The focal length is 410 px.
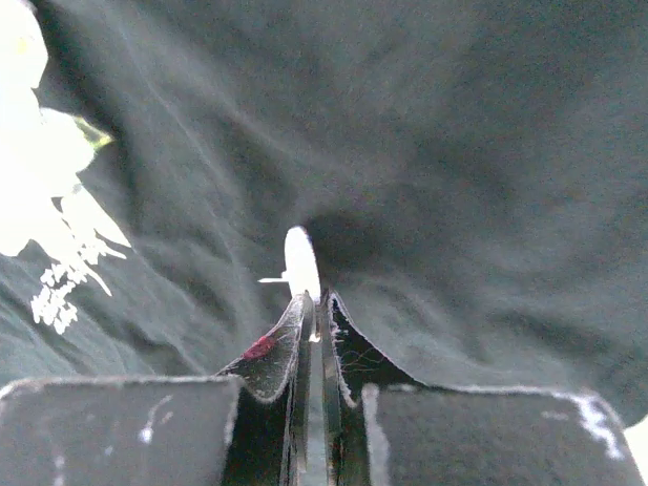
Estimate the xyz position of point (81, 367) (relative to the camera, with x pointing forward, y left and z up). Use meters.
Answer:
(0.300, 0.177, -0.091)

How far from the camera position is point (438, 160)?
0.422 feet

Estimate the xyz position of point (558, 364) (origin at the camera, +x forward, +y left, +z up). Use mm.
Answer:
(161, -93, -49)

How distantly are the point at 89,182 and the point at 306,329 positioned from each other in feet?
0.46

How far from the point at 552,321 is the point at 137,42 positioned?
0.18 m

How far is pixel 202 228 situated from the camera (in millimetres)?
178

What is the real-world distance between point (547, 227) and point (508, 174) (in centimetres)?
2.3

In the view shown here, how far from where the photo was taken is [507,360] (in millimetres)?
168

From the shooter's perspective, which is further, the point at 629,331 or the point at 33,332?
the point at 33,332

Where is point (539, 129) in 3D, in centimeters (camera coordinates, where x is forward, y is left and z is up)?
(11.5, -6.1, 3.2)

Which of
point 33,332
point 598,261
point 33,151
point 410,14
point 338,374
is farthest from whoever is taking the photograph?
point 33,332

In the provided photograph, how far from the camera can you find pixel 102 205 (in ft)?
0.63

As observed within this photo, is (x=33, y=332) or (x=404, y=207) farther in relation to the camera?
(x=33, y=332)

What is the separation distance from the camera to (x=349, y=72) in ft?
0.40

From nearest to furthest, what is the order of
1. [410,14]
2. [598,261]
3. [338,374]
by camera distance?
[338,374] → [410,14] → [598,261]

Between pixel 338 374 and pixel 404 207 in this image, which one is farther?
pixel 404 207

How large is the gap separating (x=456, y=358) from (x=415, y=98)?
110mm

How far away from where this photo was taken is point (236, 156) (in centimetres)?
15.0

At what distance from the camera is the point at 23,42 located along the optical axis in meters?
0.15

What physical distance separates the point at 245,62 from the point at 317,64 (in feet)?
0.08

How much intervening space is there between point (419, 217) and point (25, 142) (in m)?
0.18

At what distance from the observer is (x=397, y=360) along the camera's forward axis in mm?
187

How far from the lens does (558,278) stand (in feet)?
0.46
